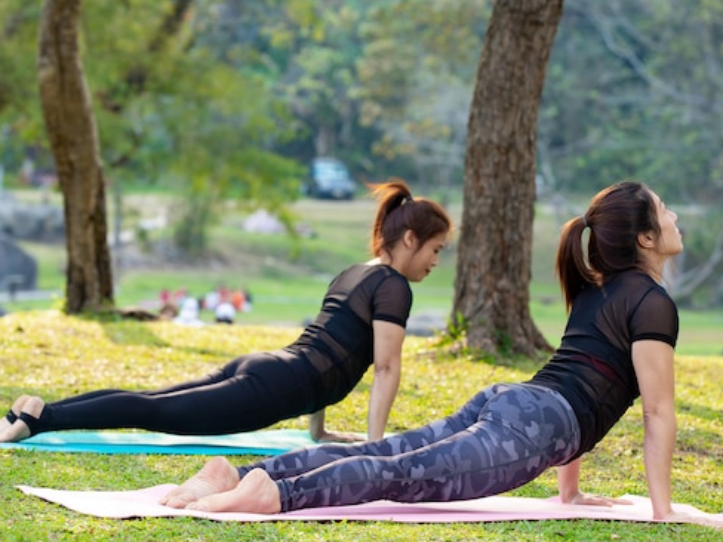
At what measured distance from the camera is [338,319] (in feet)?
30.2

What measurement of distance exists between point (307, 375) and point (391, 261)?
60cm

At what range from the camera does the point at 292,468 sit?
24.5 feet

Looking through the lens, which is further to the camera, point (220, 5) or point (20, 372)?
point (220, 5)

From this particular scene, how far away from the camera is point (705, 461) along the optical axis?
10.1 m

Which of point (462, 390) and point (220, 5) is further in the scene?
point (220, 5)

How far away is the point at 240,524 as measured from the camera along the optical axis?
699cm

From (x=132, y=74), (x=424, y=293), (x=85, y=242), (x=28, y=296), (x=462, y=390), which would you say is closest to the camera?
(x=462, y=390)

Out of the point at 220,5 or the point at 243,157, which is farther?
the point at 220,5

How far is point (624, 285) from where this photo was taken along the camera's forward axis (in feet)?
25.0

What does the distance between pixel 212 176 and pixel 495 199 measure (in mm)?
21915

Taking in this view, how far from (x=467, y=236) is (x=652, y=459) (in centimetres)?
765

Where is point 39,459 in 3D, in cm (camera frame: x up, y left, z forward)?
(-70, 119, 884)

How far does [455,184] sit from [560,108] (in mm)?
6119

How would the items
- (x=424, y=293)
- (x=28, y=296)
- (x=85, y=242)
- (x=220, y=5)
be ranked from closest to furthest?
(x=85, y=242), (x=28, y=296), (x=424, y=293), (x=220, y=5)

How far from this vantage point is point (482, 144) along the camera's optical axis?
584 inches

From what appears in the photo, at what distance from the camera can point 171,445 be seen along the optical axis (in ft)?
31.5

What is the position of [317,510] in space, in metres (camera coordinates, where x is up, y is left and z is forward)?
(-0.73, 0.13, 7.32)

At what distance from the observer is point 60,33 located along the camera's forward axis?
56.8 feet

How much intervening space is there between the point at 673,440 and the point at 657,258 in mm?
657

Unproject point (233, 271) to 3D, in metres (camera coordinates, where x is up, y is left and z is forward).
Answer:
(-0.02, 2.75, 51.46)

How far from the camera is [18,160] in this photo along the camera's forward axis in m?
42.8

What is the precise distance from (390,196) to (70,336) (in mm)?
6973
